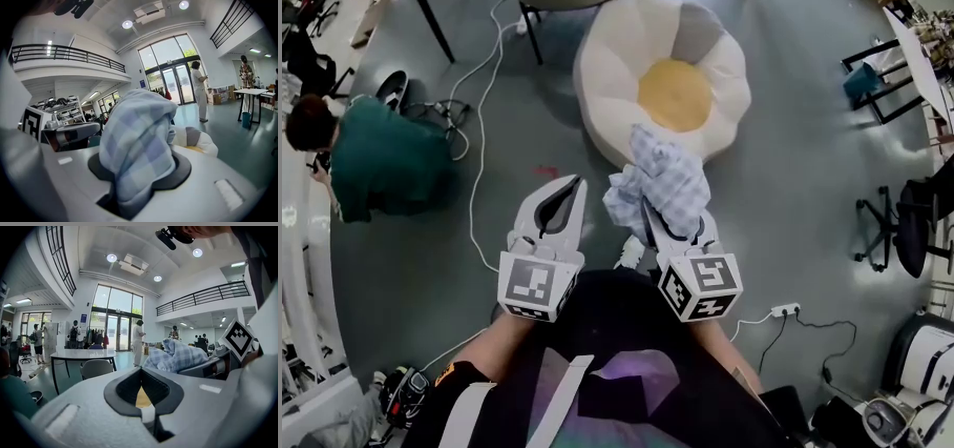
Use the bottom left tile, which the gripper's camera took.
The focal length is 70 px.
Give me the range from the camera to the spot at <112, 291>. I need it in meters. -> ~3.680 m.
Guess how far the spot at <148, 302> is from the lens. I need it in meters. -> ~4.773 m.
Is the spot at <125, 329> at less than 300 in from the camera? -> Yes.
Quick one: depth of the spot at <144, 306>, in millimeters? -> ~4588 mm.
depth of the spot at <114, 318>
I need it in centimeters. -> ~378.9 cm.
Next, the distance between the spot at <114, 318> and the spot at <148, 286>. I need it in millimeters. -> ~3735 mm.
